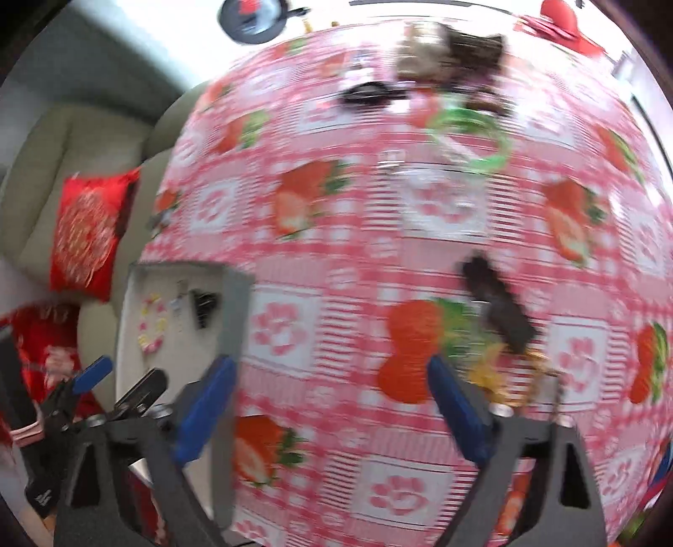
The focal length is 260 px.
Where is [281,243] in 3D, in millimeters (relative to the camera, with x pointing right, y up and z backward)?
(-46, 39, -234)

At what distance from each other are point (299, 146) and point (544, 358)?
1.016 feet

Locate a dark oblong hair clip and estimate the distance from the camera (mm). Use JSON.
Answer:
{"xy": [496, 305], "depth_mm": 157}

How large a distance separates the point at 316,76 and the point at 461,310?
0.36 m

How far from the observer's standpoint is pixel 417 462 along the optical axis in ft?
0.52

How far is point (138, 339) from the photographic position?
0.28 m

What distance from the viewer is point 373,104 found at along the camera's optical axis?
0.24 metres

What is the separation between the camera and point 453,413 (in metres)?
0.07

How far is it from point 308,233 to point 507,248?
0.561ft

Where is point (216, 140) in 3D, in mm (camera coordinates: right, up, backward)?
(-172, 218, -316)

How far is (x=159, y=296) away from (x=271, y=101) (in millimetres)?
309

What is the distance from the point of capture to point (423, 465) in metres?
0.16

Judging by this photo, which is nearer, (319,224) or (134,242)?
(319,224)

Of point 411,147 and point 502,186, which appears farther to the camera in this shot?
point 411,147

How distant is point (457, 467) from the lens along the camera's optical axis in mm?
147

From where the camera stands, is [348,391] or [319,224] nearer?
[348,391]

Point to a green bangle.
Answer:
(471, 135)

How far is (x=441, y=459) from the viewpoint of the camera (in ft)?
0.50

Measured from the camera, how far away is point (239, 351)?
0.22 meters
